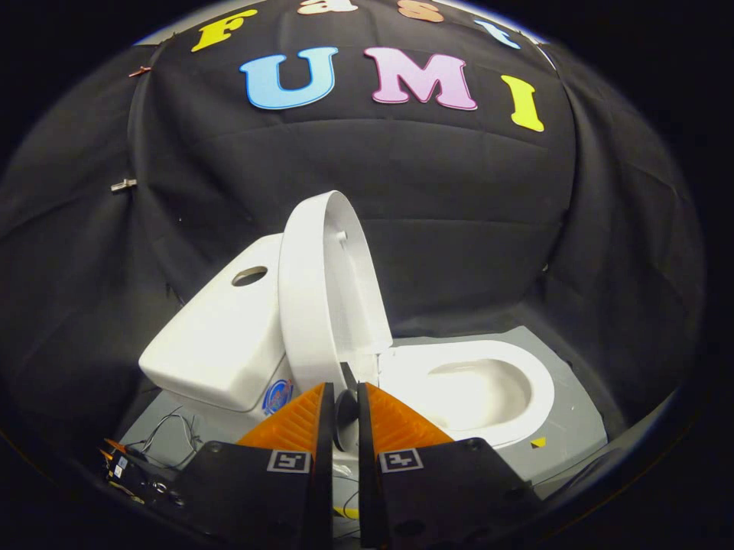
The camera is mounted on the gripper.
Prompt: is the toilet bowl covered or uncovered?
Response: uncovered

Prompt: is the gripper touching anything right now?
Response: its orange fingers look to be at the bottom edge of the white toilet's raised lid, around a dark round part.

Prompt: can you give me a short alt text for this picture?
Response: a robot gripper with orange fingers reaches toward a white toilet in front of black cloth with colourful letters on it.

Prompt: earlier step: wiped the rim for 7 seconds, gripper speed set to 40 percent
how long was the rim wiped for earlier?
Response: the rim was wiped for 7 seconds.

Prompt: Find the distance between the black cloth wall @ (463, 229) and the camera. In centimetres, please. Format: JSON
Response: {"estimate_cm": 85.2}

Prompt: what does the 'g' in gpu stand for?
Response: graphics

